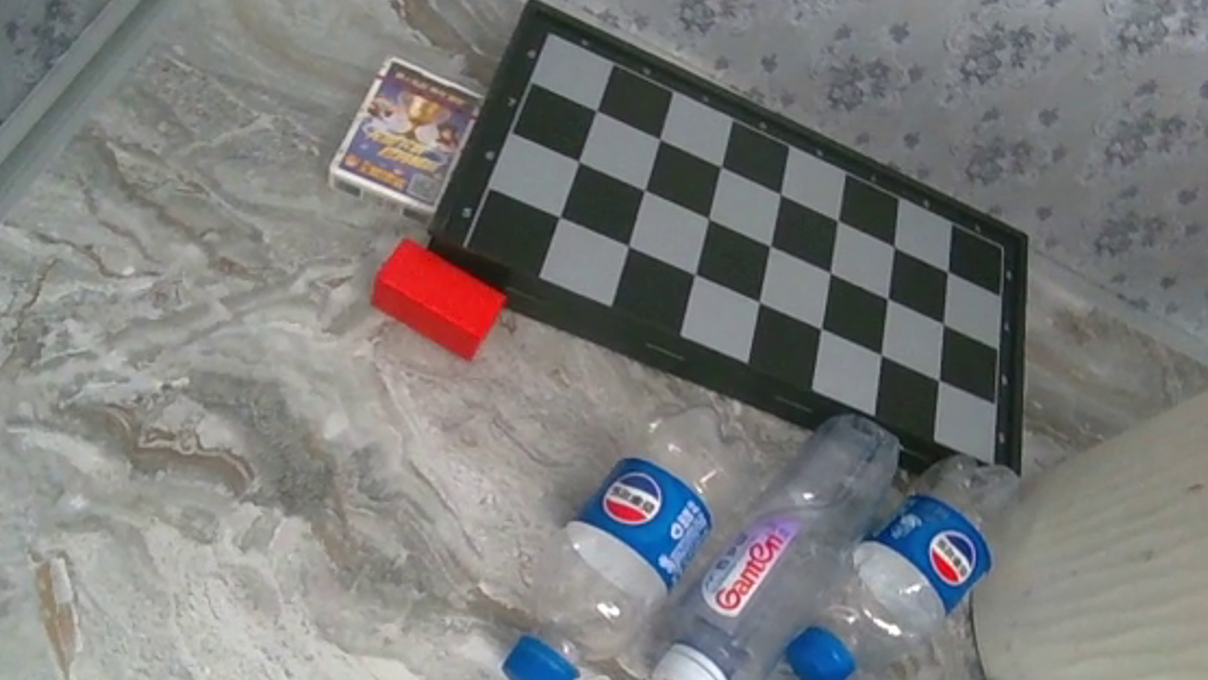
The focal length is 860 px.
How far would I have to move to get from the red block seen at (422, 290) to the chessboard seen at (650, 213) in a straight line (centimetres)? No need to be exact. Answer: approx. 13 cm
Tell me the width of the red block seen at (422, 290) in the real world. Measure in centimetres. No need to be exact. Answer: approx. 4 cm
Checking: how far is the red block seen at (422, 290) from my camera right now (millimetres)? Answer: approx. 423 mm
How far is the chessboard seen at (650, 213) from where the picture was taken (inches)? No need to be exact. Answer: approx. 19 in
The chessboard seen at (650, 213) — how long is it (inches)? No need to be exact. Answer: approx. 14 in
